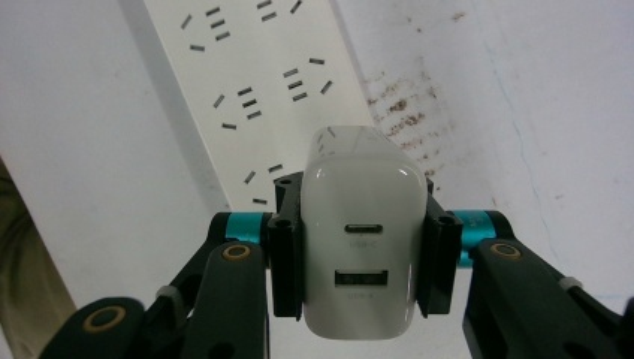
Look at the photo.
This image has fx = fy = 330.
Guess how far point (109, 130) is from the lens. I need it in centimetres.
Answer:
about 19.7 cm
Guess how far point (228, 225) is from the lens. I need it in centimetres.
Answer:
about 8.5 cm
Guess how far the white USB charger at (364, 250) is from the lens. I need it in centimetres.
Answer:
about 8.3 cm
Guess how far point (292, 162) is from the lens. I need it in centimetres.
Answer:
about 16.9 cm
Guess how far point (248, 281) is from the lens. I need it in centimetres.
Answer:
about 6.2 cm
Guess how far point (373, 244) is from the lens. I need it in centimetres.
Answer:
about 8.3 cm
